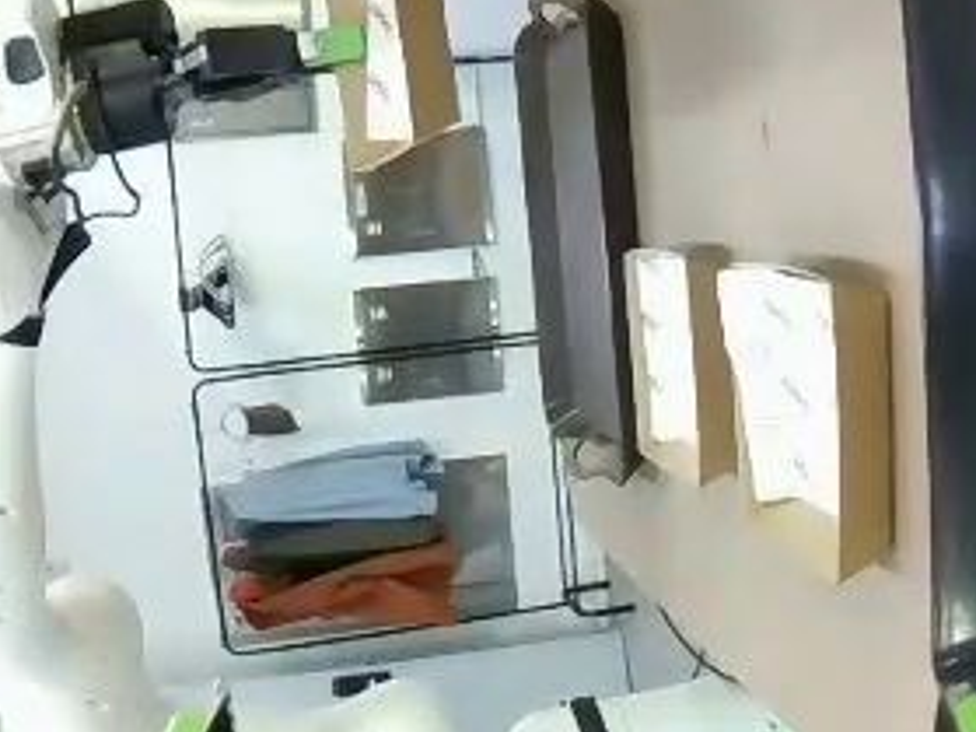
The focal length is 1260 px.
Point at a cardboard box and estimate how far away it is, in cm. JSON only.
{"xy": [690, 366], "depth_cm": 75.6}
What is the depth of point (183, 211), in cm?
439.0
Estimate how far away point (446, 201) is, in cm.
463.9
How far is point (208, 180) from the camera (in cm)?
440.5
